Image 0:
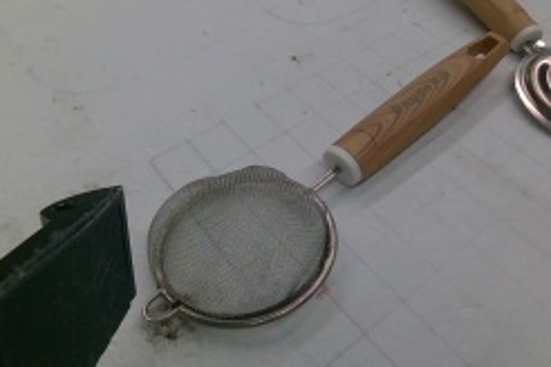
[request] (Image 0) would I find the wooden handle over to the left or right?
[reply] Right
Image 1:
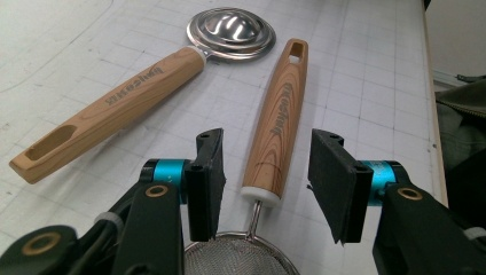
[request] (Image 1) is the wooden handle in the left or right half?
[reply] Left
